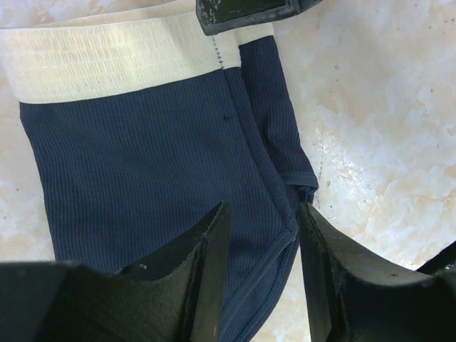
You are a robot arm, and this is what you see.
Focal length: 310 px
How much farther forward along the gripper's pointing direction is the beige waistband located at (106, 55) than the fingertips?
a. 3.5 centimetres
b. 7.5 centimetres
b. 7.5 centimetres

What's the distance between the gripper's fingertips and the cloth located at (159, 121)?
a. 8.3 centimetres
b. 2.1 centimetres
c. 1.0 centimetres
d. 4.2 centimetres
a. 8.3 centimetres

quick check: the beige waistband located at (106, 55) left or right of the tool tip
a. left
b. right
a. left

